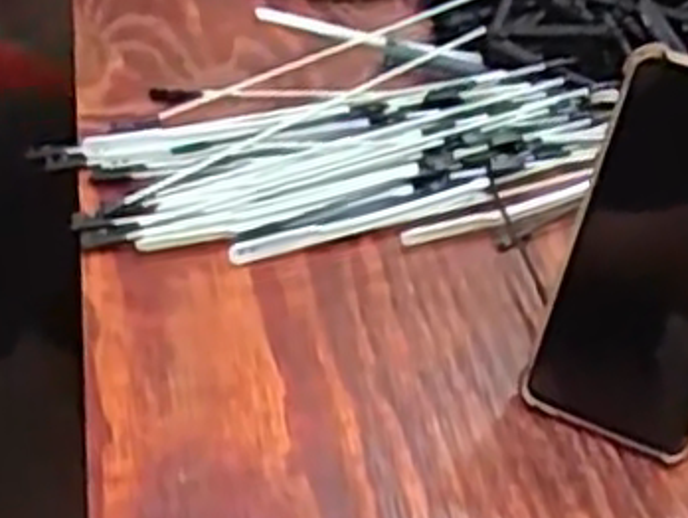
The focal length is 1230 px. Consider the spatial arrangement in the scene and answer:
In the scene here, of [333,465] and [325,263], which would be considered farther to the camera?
[325,263]

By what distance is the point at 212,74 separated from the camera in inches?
28.01

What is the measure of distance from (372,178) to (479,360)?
118 millimetres

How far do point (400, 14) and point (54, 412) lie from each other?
0.618 metres

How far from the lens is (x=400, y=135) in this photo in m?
0.655

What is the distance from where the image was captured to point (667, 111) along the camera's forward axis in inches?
19.09

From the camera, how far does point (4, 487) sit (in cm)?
119.9

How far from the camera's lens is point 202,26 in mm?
752

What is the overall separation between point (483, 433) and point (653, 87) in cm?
16.2

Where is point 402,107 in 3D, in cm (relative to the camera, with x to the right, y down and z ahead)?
(3.2, -8.3, 67.1)

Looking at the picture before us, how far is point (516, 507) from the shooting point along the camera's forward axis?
1.661 ft

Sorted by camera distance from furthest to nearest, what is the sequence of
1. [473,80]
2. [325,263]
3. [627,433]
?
1. [473,80]
2. [325,263]
3. [627,433]

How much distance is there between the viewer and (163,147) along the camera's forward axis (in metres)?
0.640

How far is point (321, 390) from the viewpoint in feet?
1.777

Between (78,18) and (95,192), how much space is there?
0.176m

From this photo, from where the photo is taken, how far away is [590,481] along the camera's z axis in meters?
0.519

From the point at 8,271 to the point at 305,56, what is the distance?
31.7 cm

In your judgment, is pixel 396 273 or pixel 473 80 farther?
pixel 473 80

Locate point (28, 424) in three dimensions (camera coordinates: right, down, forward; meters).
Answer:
(-0.309, 0.162, 1.201)

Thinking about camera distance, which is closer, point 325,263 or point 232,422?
point 232,422

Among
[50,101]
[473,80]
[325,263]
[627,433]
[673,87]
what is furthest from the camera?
[50,101]

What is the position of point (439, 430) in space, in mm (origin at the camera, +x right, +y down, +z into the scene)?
(41, 74, 534)

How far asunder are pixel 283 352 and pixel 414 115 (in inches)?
6.94
